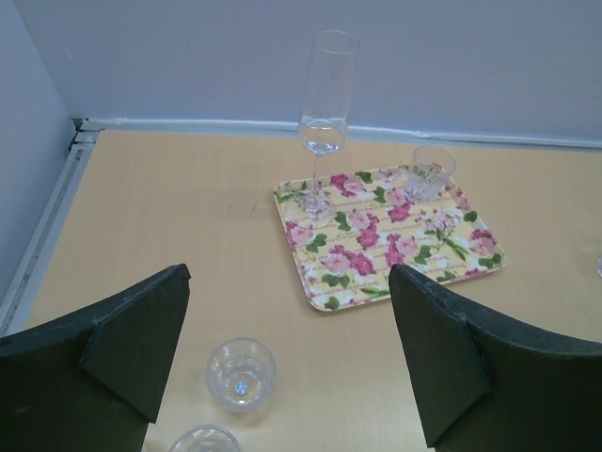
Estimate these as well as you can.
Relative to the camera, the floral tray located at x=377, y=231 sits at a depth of 53.2 centimeters.
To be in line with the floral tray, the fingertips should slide 11.3 centimeters right.
